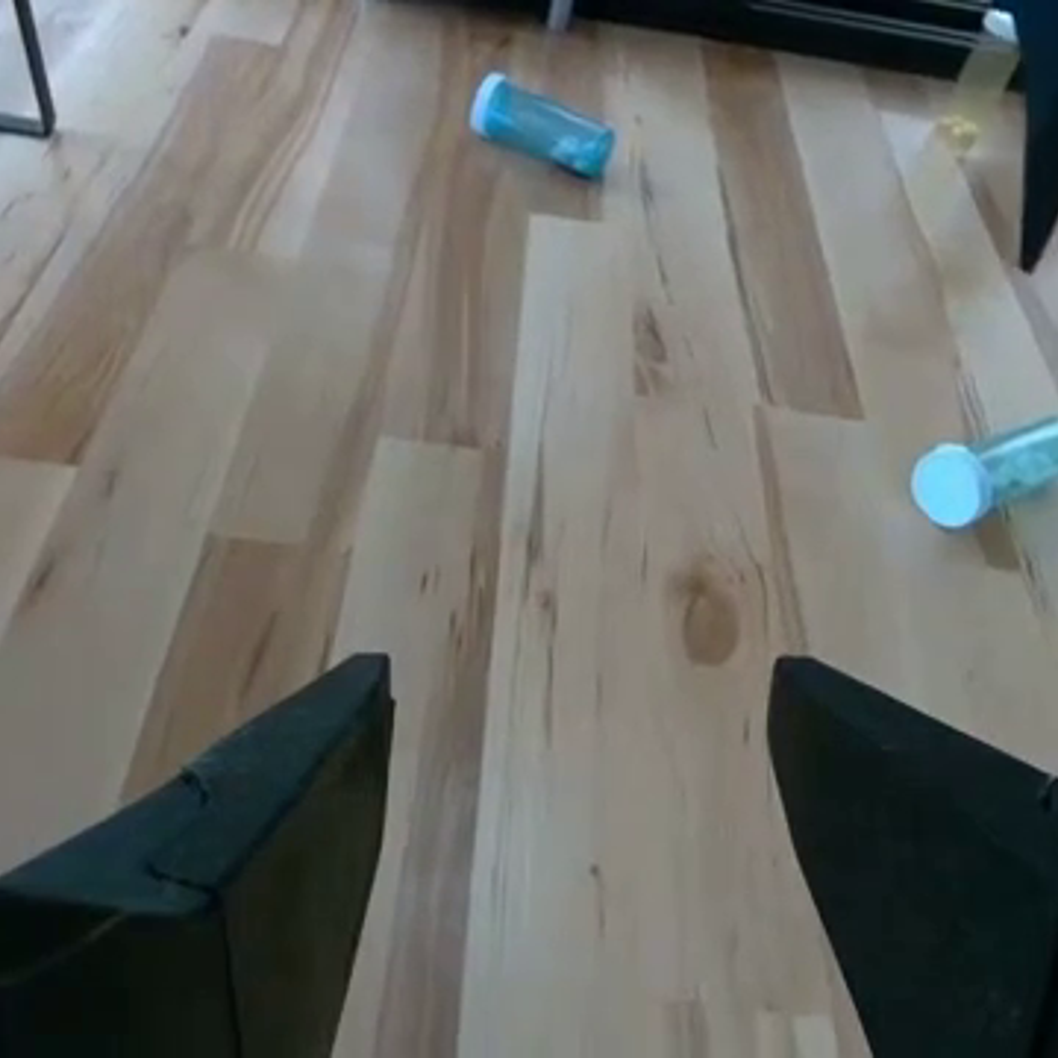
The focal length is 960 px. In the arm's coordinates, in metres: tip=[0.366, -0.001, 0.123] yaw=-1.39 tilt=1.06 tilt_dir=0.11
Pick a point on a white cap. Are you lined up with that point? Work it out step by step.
White cap: at (953, 489)
Spot straight below the gripper: (480, 1017)
Gap right in the picture ≈ 0.153 m
Gap up in the picture ≈ 0.162 m
Picture right, in the arm's axes = (cos(yaw), sin(yaw)) = (cos(-1.39), sin(-1.39)) = (0.180, -0.984)
Picture up, in the arm's axes = (-sin(yaw), cos(yaw)) = (0.984, 0.180)
Move = gap right × picture right + gap up × picture up = 0.153 × (0.180, -0.984) + 0.162 × (0.984, 0.180) = (0.187, -0.121) m
Goal = tip + move = (0.366, -0.001) + (0.187, -0.121) = (0.553, -0.122) m
Length of the move = √(0.187² + (-0.121)²) = 0.223 m
Lined up (within 0.02 m)? 0.223 ≥ 0.02, so no
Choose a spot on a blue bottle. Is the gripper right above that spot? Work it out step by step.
Blue bottle: at (521, 119)
Spot straight below the gripper: (480, 1017)
Gap right in the picture ≈ 0.007 m
Gap up in the picture ≈ 0.364 m
Picture right, in the arm's axes = (cos(yaw), sin(yaw)) = (cos(-1.39), sin(-1.39)) = (0.180, -0.984)
Picture up, in the arm's axes = (-sin(yaw), cos(yaw)) = (0.984, 0.180)
Move = gap right × picture right + gap up × picture up = 0.007 × (0.180, -0.984) + 0.364 × (0.984, 0.180) = (0.359, 0.059) m
Goal = tip + move = (0.366, -0.001) + (0.359, 0.059) = (0.725, 0.058) m
Length of the move = √(0.359² + 0.059²) = 0.364 m
Lined up (within 0.02 m)? 0.364 ≥ 0.02, so no
